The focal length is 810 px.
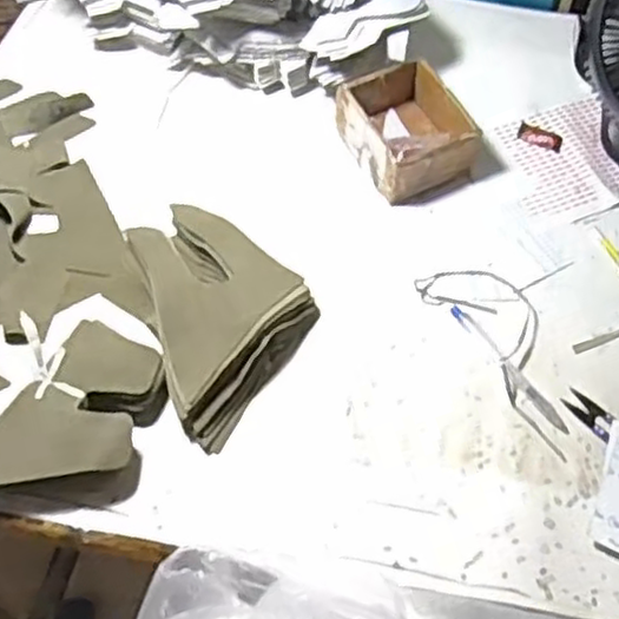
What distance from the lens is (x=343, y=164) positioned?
33.67 inches

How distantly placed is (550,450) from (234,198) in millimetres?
395

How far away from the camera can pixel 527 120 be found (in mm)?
880

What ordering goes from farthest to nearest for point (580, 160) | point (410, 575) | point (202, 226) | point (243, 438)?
point (580, 160) > point (202, 226) > point (243, 438) > point (410, 575)

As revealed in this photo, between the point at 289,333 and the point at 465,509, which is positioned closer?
the point at 465,509

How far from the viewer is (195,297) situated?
70.3 centimetres

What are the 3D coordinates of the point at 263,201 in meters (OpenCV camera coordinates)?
(-0.047, -0.112, 0.833)

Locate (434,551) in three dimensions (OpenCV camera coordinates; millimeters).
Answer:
(96, 184, 621)

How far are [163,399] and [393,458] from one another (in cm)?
19.4

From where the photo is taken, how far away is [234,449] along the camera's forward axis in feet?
2.201

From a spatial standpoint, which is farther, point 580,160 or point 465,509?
point 580,160

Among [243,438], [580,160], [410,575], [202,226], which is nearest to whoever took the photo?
[410,575]

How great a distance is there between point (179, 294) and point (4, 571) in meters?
0.778

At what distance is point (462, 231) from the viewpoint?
0.794m

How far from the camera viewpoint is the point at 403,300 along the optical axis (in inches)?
29.40

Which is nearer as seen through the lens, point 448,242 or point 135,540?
point 135,540

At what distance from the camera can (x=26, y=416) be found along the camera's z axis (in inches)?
25.29

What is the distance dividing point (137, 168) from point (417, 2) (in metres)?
0.346

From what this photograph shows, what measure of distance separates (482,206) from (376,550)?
1.196 ft

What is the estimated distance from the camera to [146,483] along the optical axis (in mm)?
651

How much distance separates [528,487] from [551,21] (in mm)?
581

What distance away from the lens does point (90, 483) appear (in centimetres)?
63.3

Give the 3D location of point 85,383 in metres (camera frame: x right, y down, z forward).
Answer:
(-0.178, 0.059, 0.668)
